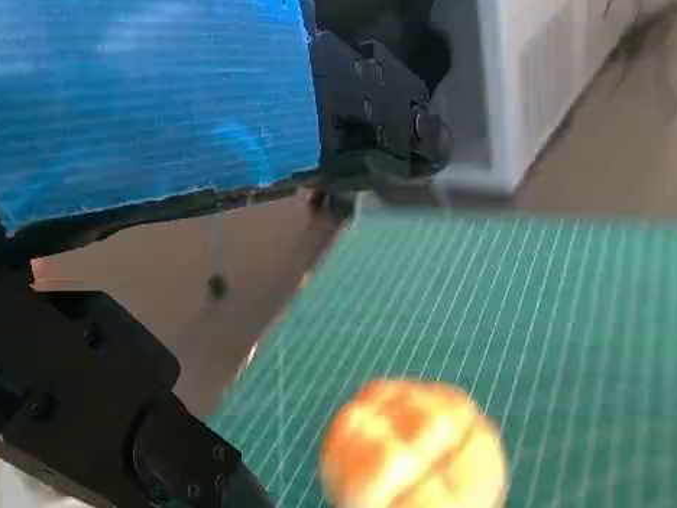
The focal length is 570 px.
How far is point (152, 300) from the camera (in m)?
1.626
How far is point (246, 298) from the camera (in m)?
1.527
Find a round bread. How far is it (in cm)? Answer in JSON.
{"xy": [412, 468], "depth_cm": 21.6}
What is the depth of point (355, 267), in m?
0.403
